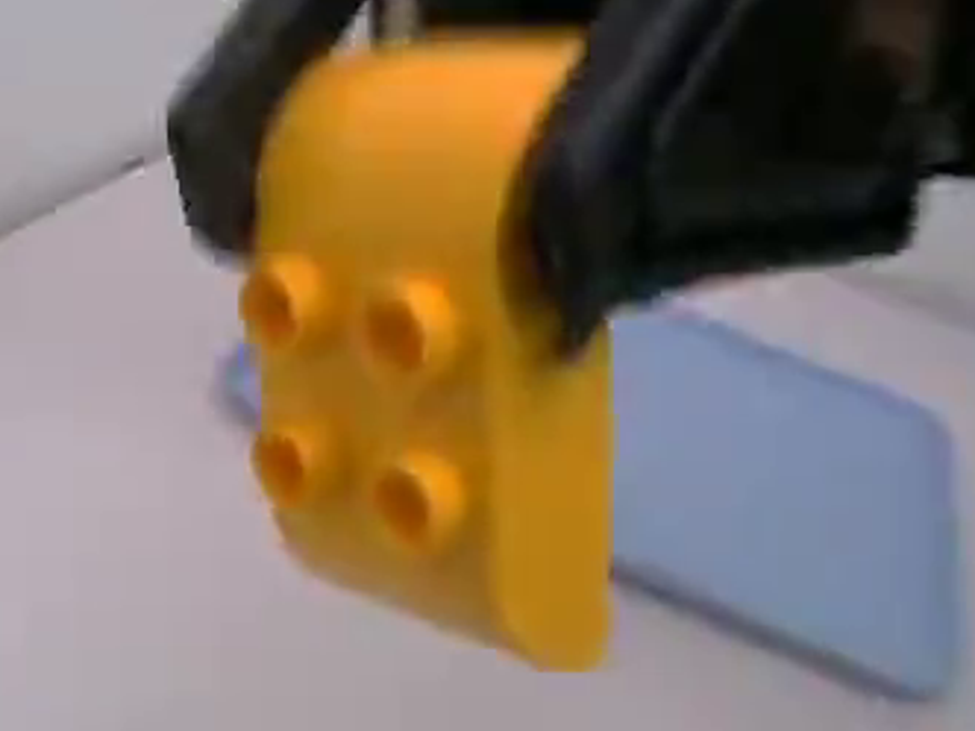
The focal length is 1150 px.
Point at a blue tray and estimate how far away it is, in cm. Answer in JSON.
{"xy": [785, 491], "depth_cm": 62.9}
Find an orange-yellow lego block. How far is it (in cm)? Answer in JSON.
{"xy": [433, 453], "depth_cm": 10.3}
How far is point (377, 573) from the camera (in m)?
0.113
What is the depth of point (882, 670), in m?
0.522
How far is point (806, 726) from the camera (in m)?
0.486
